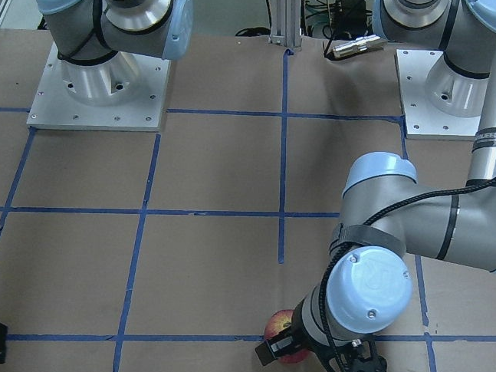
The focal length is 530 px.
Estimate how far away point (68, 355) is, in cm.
82.6
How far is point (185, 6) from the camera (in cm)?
92.4
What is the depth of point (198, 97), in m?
1.11
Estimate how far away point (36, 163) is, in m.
1.00
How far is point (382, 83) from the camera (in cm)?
115.2
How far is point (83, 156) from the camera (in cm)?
102.0
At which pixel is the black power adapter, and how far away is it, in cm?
(347, 17), 222.9 cm
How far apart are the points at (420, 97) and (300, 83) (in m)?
0.26
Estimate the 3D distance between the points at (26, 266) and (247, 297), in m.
0.38
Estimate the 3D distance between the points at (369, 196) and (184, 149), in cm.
59.9
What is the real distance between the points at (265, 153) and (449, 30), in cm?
40.2
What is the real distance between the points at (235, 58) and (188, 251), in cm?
48.6
